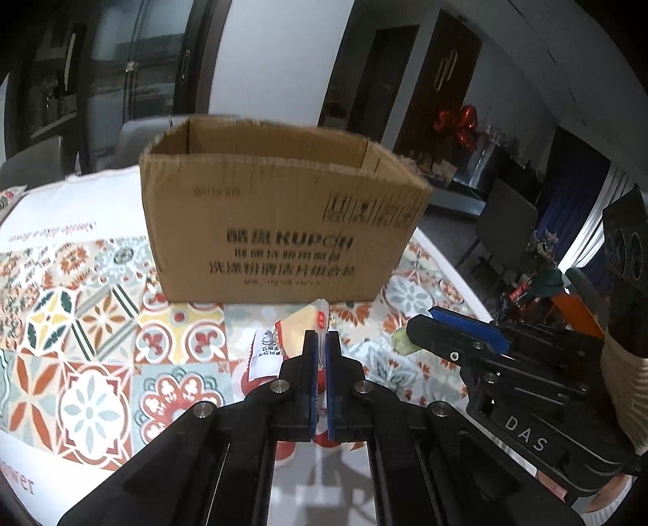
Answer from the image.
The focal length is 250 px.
By how much does the camera's distance to pixel (x=384, y=372) exceed its distance to the open brown cardboard box located at (x=280, y=226), in cm? Just the number.
4.2
Note to self: check how much farther pixel (x=180, y=129) is from the camera than pixel (x=116, y=350). Report lengths in cm. Just the number.
2.9
What's the depth to pixel (x=458, y=383), in cm? Just the number.
22.6
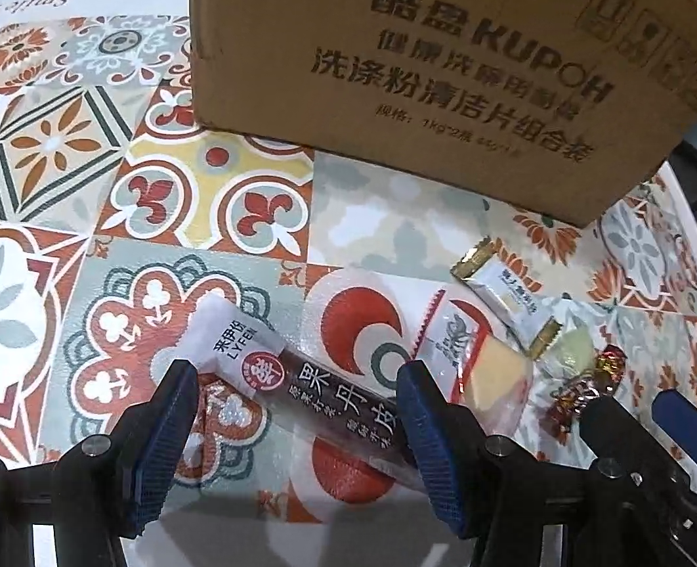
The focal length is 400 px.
By how much does the camera's distance to pixel (x=412, y=175) exceed its distance to the dark fruit-leather bar located at (x=323, y=397), in cm? Just the number.
7.4
Note to self: check how much farther pixel (x=78, y=57) is from the camera than pixel (x=338, y=519). Report lengths in cm. Just the number.
6.3
What's the depth to the brown cardboard box located at (x=434, y=16), in cm? Just the number.
11.5
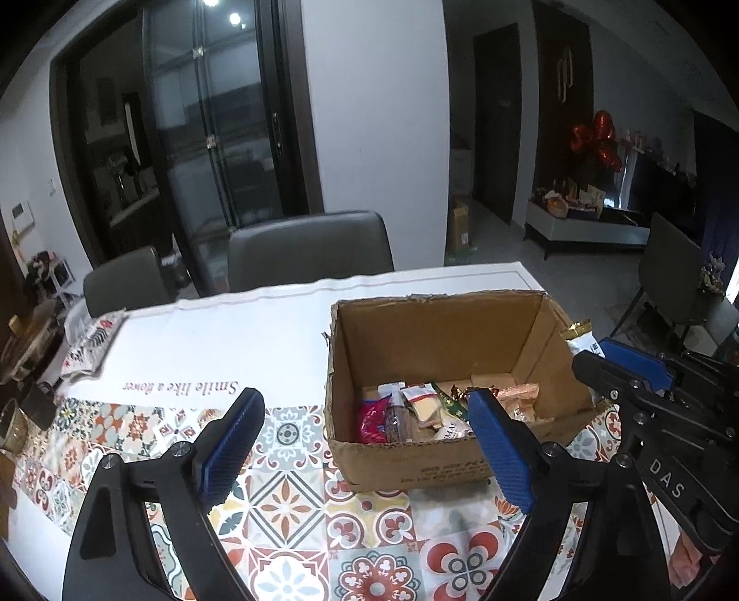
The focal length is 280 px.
By how much does the camera's distance to pixel (x=350, y=385) exceed its distance to the open cardboard box located at (x=416, y=458), in cm? Just the number.
13.6
Note to self: check how much farther pixel (x=454, y=158) is from the camera than pixel (x=516, y=323). Report lengths in cm. Just the number.
257.6
What's the depth to pixel (x=226, y=250), in cm? Just the number.
142.7
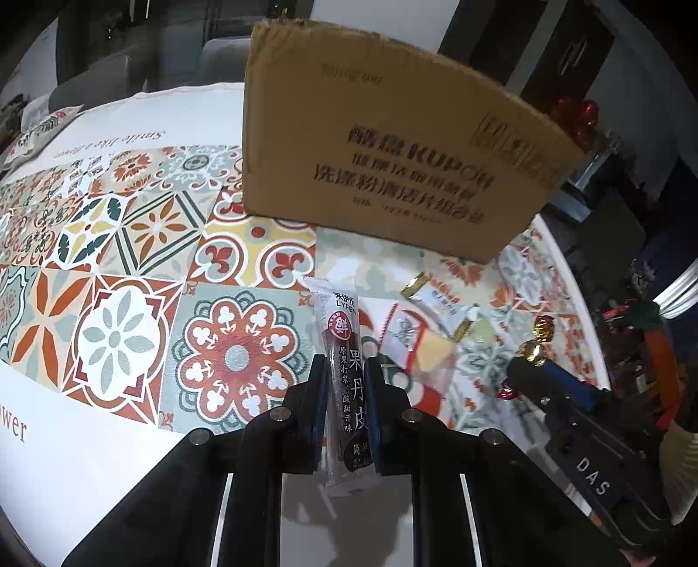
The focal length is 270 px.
Note to self: check how much farther pixel (x=231, y=240) is from the camera than the long dark fruit-leather stick located at (x=345, y=349). Report lengths in cm. Just the number.
6.8
What's the depth to pixel (x=260, y=339), in cm? Just the number.
15.5
